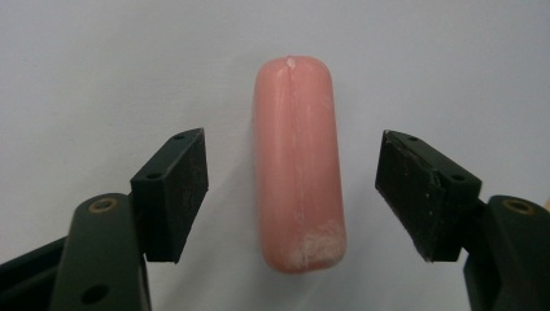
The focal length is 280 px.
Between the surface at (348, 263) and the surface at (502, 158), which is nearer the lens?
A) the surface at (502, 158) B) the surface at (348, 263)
B)

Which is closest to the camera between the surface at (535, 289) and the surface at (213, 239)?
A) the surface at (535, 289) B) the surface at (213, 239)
A)

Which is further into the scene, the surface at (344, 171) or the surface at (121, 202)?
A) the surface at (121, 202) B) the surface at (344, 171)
B)

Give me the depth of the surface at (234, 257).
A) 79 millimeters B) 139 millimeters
B)

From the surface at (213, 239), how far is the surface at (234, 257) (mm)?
14 millimeters

